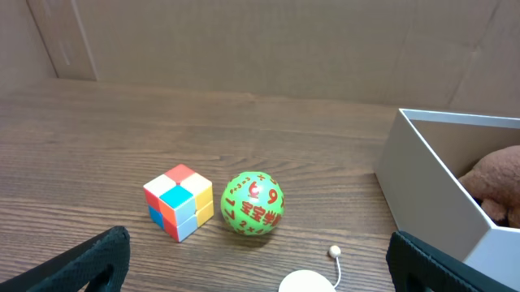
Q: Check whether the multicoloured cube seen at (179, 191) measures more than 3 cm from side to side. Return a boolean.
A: true
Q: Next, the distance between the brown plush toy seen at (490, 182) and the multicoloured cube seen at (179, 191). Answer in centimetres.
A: 35.0 cm or so.
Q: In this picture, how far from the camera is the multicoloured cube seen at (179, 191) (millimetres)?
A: The camera is 261 mm from the multicoloured cube seen at (179, 191).
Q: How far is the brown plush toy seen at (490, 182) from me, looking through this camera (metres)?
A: I'd estimate 0.304 m.
